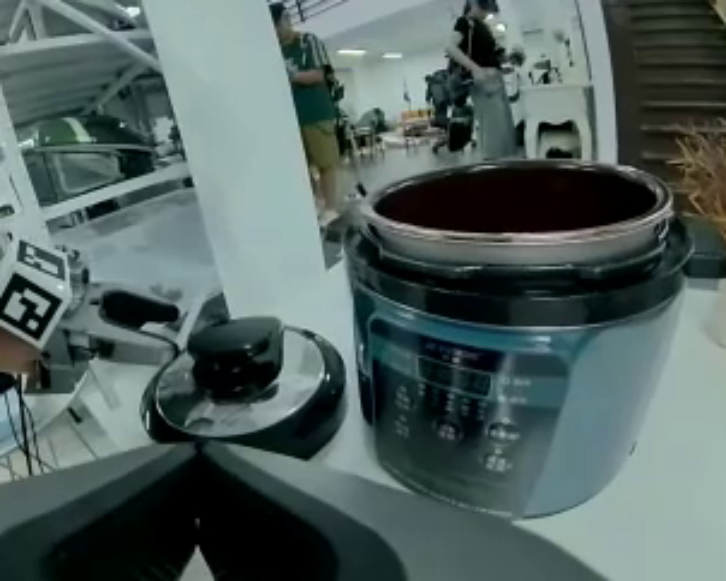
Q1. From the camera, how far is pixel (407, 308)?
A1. Maybe 21.4 cm.

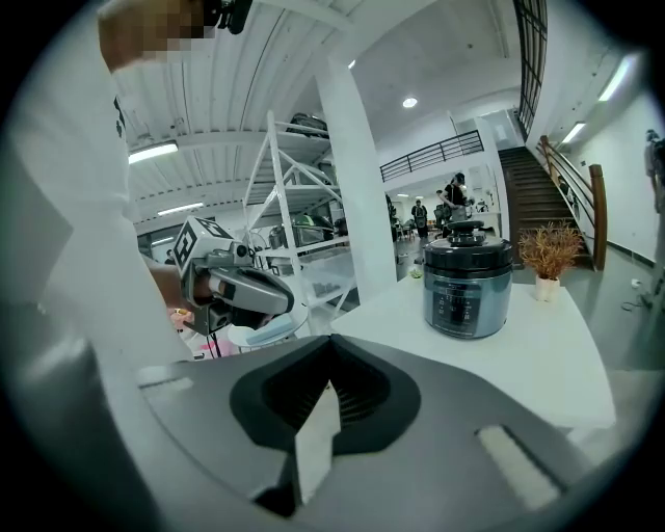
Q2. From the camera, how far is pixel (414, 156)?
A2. Maybe 518.7 cm.

